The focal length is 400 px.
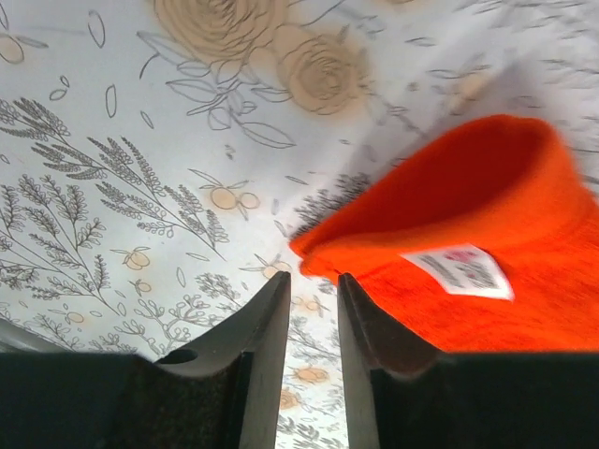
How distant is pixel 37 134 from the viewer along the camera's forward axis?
163mm

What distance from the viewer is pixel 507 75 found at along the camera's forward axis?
13.3cm

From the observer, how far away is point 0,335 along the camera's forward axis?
252 millimetres

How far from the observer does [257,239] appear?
188mm

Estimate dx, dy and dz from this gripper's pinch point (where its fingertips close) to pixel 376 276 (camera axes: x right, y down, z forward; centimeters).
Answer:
(3.1, 0.3, 3.5)

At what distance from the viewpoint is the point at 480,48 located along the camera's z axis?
0.129m

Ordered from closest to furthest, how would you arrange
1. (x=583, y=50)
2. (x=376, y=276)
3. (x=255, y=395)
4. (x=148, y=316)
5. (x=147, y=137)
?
(x=255, y=395)
(x=583, y=50)
(x=147, y=137)
(x=376, y=276)
(x=148, y=316)

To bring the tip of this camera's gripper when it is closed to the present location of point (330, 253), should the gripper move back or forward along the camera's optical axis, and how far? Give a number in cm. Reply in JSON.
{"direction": "forward", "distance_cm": 2.6}

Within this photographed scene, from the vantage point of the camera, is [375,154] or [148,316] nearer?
[375,154]

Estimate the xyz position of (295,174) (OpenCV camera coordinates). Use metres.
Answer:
(-0.001, -0.020, 0.164)

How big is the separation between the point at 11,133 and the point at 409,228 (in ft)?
0.532

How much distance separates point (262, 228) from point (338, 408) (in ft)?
0.541

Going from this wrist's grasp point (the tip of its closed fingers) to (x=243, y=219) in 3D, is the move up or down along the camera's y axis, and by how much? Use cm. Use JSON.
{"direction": "up", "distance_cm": 2.3}

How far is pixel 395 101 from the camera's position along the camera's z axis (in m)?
0.143

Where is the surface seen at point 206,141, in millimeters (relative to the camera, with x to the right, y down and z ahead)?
(-36, -32, 159)

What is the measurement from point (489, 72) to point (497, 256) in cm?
7.5

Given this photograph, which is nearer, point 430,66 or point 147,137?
point 430,66

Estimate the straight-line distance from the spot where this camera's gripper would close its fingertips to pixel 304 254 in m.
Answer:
0.037

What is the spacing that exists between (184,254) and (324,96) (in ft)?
0.338

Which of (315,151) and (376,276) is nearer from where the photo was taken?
(315,151)

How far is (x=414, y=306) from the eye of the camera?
0.191 metres

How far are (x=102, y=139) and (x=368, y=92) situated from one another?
0.105 metres

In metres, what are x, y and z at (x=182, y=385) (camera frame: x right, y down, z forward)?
(-0.012, 0.017, 0.043)

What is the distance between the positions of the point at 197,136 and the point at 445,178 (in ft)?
0.314

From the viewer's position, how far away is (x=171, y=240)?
0.631 ft

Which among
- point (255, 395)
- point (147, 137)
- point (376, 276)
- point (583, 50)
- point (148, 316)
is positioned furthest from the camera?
point (148, 316)

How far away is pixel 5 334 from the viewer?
0.822 feet
